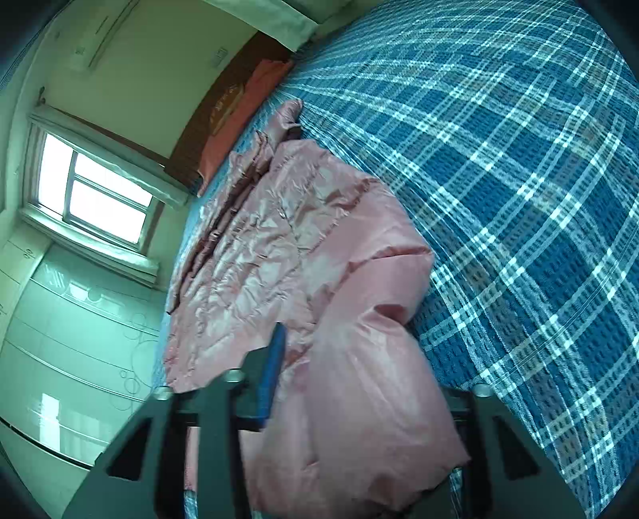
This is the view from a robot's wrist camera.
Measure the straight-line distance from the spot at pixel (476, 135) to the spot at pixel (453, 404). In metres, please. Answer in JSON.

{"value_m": 0.14}

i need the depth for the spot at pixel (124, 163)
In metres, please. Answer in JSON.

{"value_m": 1.27}

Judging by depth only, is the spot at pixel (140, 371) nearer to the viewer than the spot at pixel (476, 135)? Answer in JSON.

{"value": false}

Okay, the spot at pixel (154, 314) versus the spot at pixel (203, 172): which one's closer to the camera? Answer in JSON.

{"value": "spot at pixel (203, 172)"}

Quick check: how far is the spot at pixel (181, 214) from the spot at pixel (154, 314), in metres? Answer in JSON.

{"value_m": 1.10}

